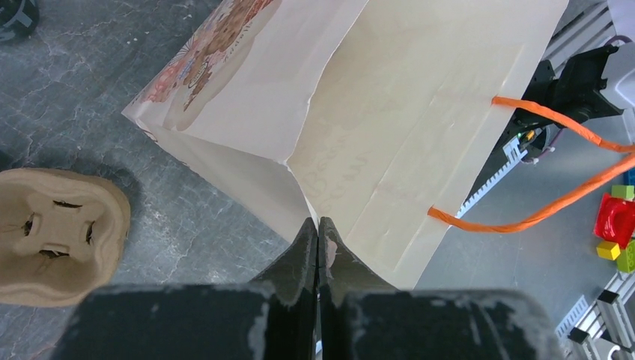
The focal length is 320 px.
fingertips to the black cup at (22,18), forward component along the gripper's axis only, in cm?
19.1 cm.
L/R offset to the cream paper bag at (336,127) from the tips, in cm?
1.5 cm right.
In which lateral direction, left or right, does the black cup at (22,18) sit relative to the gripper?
Left.
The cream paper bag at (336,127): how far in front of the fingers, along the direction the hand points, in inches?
5.0 in.
